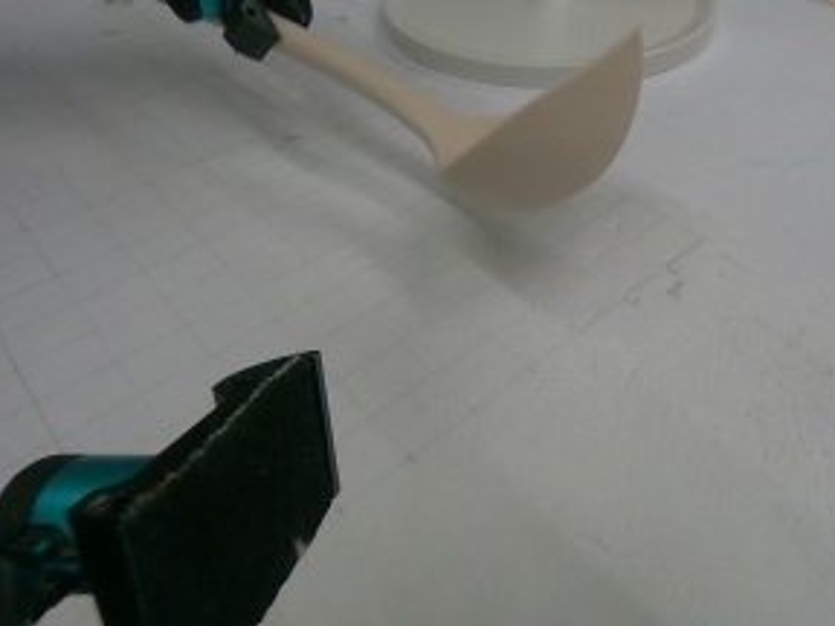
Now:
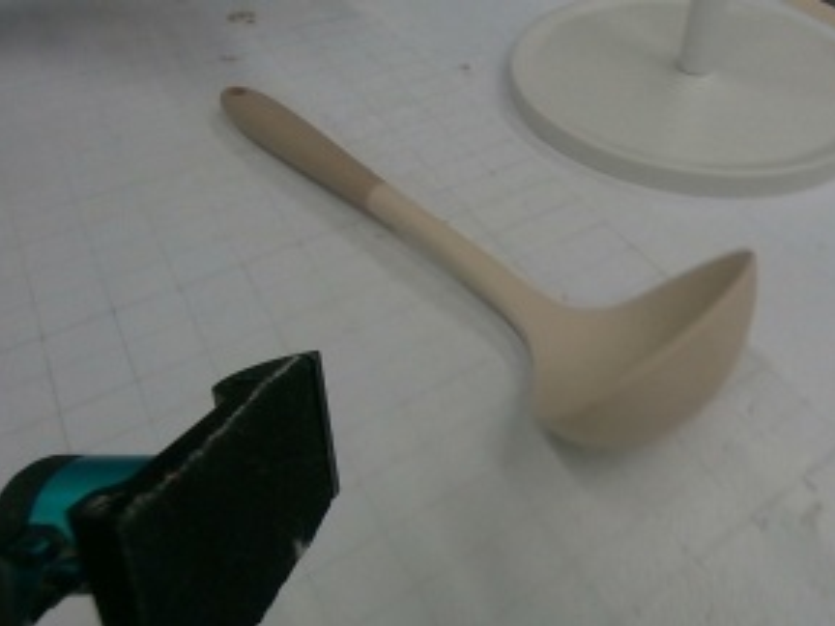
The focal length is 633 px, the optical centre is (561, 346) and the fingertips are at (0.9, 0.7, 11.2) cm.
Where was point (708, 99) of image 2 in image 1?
[568, 6]
